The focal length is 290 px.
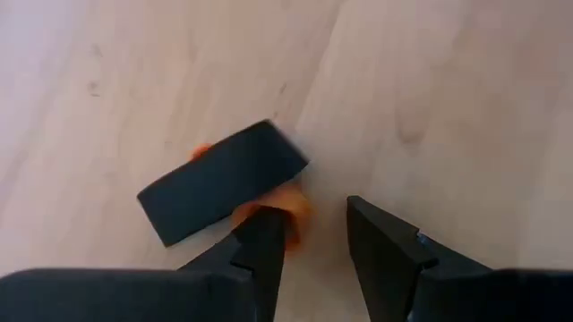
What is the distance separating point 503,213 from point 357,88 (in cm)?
6.0

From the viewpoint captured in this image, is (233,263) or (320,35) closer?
(233,263)

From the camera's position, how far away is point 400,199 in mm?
90

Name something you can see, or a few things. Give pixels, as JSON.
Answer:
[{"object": "orange band", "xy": [291, 207]}, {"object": "wide black rubber band", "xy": [224, 179]}]

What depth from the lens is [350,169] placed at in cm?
9.1

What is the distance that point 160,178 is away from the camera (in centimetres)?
8.6

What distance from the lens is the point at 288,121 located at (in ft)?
0.302

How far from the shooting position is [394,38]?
0.304ft

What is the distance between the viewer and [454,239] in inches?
3.52

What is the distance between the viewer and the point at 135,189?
92 mm

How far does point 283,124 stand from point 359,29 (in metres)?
0.039

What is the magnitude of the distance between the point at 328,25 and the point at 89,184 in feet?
0.303

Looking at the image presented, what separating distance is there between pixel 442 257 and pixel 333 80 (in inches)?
2.32

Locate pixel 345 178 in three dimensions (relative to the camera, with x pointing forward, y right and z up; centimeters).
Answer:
(9.1, 1.8, -0.4)

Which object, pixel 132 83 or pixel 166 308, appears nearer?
pixel 166 308

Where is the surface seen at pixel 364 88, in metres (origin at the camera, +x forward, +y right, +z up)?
(0.092, 0.024, 0.024)

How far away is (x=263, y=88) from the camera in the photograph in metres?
0.093

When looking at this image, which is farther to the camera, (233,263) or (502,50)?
(502,50)
